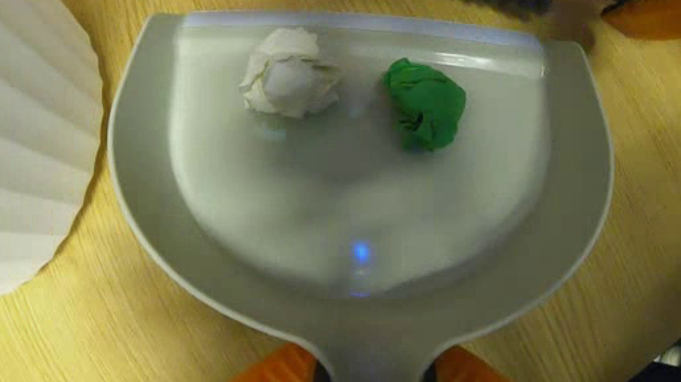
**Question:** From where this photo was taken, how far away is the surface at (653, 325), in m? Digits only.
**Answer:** 0.171

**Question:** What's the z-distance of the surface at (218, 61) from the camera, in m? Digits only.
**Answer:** 0.172

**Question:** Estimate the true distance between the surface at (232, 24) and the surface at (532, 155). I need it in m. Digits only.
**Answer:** 0.145

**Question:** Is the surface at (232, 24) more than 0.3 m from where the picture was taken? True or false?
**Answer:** false

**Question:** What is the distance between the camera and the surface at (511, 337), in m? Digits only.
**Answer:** 0.169

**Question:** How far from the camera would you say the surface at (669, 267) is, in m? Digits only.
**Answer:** 0.176

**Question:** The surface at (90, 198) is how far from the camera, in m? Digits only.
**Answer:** 0.173

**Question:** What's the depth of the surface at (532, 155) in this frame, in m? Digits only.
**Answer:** 0.169

